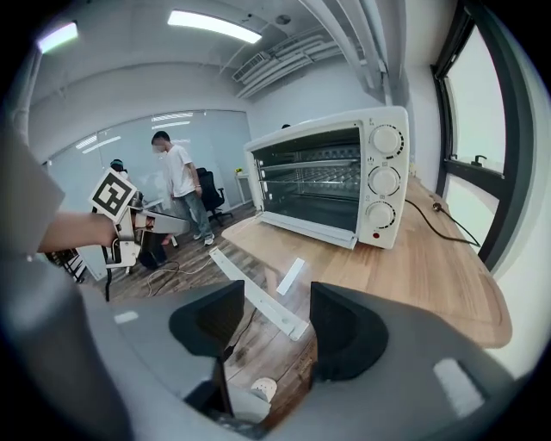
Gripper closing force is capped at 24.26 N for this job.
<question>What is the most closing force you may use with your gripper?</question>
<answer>24.26 N</answer>
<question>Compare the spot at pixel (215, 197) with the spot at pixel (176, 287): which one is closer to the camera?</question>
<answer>the spot at pixel (176, 287)</answer>
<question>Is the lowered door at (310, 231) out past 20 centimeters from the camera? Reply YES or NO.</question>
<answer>YES</answer>
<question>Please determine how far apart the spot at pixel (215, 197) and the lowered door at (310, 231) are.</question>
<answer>approx. 243.9 centimeters</answer>
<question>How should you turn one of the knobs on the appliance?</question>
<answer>Grip the knob lightly around its rim and rotate it slowly without pushing the appliance.</answer>
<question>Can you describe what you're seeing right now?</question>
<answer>My gripper is in front of a white toaster oven on a wooden table, with a person in a white T-shirt standing in the room behind it.</answer>
